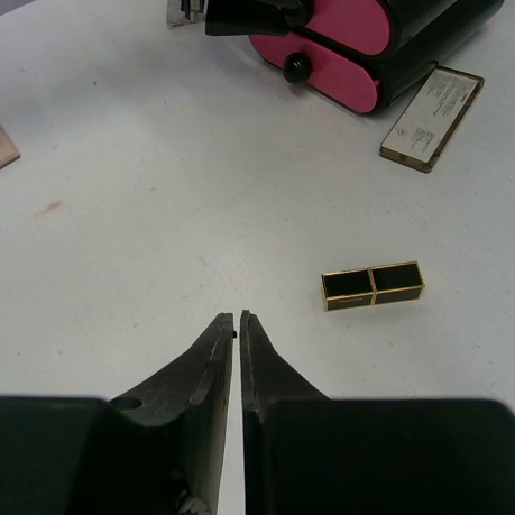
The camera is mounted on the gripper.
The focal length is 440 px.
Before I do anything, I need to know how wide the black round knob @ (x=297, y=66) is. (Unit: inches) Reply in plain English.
Best guess: 1.1 in.
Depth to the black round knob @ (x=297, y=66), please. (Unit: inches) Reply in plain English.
17.1 in, roughly.
